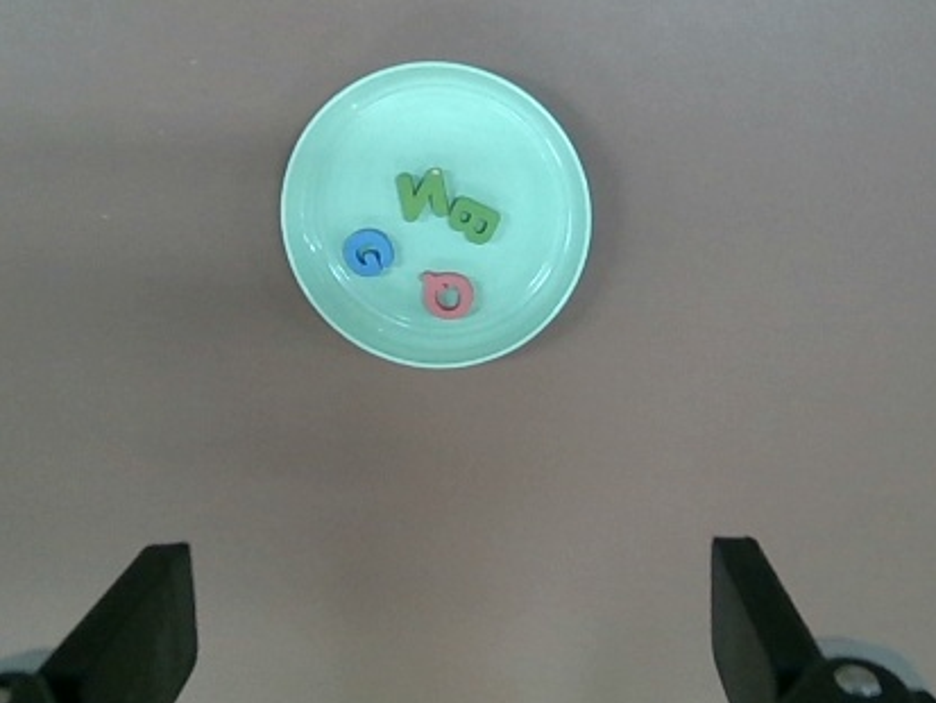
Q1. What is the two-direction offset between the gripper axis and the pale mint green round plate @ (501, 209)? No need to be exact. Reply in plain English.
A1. 1 centimetre right and 3 centimetres up to line up with the pale mint green round plate @ (501, 209).

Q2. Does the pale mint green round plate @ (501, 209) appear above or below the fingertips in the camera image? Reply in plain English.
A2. In the camera image, the pale mint green round plate @ (501, 209) is above the fingertips.

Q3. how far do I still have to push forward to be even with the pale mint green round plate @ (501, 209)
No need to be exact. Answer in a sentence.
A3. The pale mint green round plate @ (501, 209) is 42 centimetres ahead.

